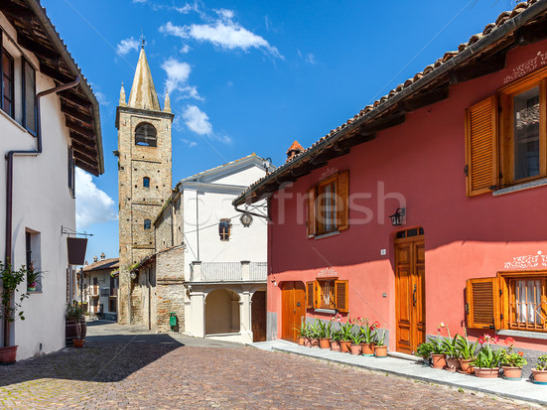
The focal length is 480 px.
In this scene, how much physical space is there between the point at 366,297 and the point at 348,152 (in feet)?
10.7

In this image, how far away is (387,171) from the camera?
9518 millimetres

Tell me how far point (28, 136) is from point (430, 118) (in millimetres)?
7400

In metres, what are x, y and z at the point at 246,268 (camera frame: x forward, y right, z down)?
(26.27, -1.46, 3.47)

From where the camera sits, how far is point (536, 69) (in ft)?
20.5

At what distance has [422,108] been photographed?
8538 mm

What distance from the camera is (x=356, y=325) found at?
10.4m

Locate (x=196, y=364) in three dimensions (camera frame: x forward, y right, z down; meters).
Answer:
(9.00, -1.45, 2.99)

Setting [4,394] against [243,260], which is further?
[243,260]

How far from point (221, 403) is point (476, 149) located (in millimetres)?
5117

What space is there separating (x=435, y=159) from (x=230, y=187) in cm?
2038

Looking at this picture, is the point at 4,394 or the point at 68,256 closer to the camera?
the point at 4,394

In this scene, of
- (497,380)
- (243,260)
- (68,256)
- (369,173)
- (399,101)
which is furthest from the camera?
(243,260)

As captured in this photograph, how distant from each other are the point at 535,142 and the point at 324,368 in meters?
4.96

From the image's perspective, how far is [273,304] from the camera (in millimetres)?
15517

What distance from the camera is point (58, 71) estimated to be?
34.0ft

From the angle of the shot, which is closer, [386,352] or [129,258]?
[386,352]

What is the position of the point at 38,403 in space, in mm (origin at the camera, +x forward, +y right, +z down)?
(5042, -2477, 2090)

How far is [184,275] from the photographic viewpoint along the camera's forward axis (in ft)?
84.6

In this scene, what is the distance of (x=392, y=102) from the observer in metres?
7.77

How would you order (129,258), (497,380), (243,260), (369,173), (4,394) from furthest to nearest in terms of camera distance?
(129,258)
(243,260)
(369,173)
(497,380)
(4,394)

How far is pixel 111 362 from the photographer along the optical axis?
9153 millimetres

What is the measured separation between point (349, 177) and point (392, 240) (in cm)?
200
